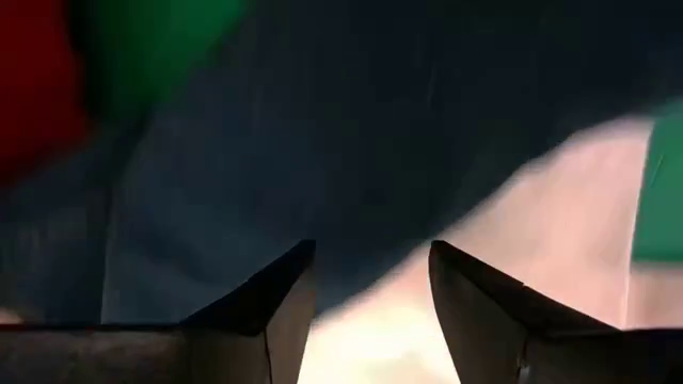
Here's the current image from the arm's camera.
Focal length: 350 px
What's the depth to the surface at (494, 321)? In cm, please.
6.6 centimetres
Estimate how far from the lens the surface at (511, 251) is. In cm, please.
13.6 centimetres
Along the viewing direction, how far away is the surface at (459, 175)? In cm, please.
13.4 centimetres
From the camera, how far is the surface at (577, 19)? In cm, please.
10.3 centimetres
How far away does the surface at (607, 130) sit from the point where this was shot? In cm, please.
11.2 centimetres
depth of the surface at (631, 96)
In cm, please.
10.6 centimetres
distance from camera to the surface at (415, 24)? In cm, please.
11.9 centimetres
Find the real distance, not the image one, between the surface at (459, 175) and the surface at (631, 96). In cm, please.
5.7 centimetres
